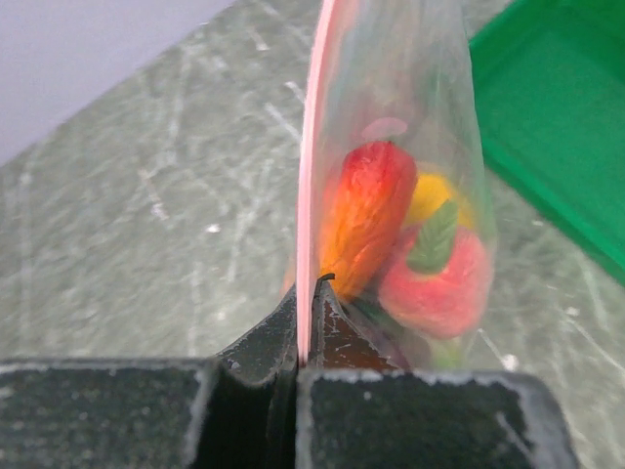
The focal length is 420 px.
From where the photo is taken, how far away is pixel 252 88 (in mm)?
549

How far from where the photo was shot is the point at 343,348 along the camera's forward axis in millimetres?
85

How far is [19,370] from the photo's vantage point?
0.04m

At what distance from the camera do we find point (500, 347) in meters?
0.41

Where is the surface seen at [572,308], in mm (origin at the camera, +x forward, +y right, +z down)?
(402, 258, 73)

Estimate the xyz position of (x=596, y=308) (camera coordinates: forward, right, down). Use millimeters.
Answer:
(397, 279, 72)

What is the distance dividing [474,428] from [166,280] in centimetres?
51.2

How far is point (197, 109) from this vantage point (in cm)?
56.0

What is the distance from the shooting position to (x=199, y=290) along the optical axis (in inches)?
19.47

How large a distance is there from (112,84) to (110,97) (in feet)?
0.06

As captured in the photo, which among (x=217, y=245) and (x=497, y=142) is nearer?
(x=497, y=142)

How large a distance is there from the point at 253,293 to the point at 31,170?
37.4 centimetres

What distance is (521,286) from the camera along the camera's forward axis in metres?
0.42

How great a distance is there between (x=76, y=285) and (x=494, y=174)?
1.686 feet

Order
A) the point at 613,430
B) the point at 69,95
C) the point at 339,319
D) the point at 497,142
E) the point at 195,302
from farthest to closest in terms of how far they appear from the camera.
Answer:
1. the point at 69,95
2. the point at 195,302
3. the point at 497,142
4. the point at 613,430
5. the point at 339,319

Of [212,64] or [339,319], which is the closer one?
[339,319]

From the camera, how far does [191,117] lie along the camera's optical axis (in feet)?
1.83
